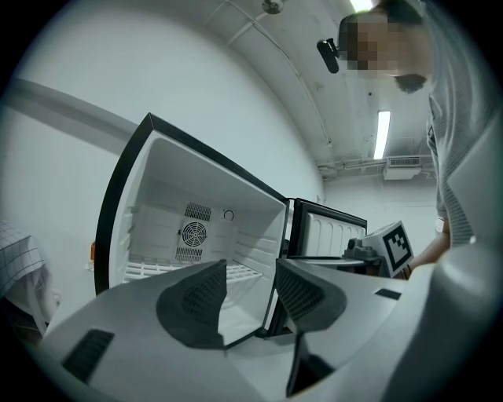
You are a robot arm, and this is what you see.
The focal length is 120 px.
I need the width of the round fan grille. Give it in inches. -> 3 inches.
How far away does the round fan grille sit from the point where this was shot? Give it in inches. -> 14 inches.
